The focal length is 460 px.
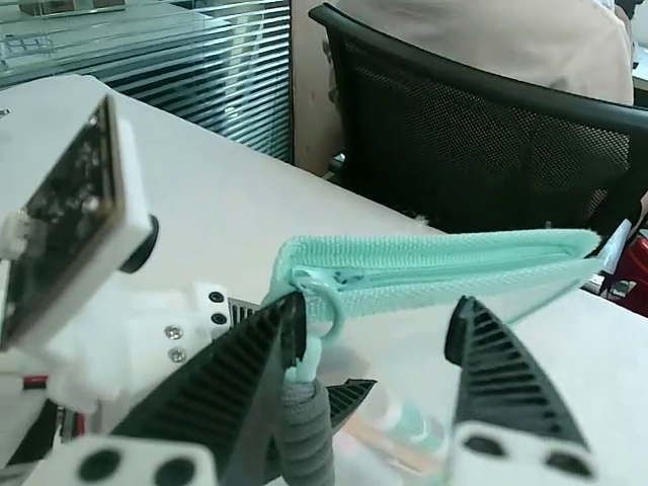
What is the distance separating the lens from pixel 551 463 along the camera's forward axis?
76 mm

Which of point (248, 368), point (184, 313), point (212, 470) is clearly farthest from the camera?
point (184, 313)

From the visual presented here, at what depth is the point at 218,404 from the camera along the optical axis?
0.293 feet

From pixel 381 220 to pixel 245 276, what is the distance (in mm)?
195

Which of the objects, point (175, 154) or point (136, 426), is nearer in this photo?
point (136, 426)

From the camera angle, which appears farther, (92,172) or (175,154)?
(175,154)

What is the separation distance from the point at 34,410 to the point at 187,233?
347 millimetres

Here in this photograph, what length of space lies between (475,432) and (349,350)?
31.3 cm

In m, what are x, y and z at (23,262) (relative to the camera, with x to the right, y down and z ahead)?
(-0.071, 0.004, 0.105)

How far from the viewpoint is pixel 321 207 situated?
548 millimetres

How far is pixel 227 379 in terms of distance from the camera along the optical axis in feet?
0.313

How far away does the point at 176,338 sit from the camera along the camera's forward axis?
0.479 feet

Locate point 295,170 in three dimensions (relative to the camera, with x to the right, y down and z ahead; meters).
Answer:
(-0.053, -0.097, 0.605)

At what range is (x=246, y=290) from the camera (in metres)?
0.416

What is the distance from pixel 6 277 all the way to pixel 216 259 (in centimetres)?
33.4

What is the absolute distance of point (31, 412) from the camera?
125 millimetres

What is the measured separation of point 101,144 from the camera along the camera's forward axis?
10.0cm

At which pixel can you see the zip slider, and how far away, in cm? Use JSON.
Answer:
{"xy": [322, 293], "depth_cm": 14.6}
